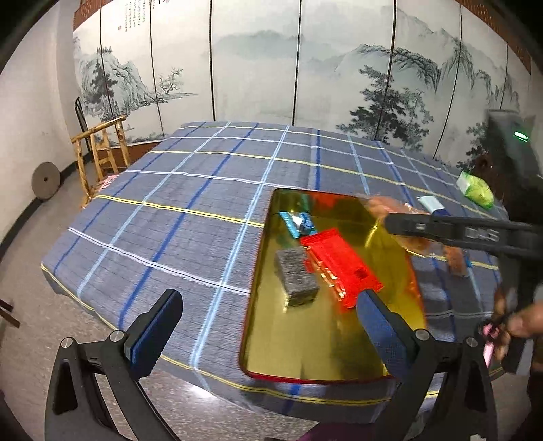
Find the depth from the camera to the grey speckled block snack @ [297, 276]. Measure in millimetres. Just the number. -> 216
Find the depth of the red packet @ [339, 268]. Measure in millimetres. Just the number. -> 238
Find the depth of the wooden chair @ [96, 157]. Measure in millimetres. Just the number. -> 907
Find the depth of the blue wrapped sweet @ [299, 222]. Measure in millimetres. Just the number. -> 280
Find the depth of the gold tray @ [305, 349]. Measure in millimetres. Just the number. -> 185
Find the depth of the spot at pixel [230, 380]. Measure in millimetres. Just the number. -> 163
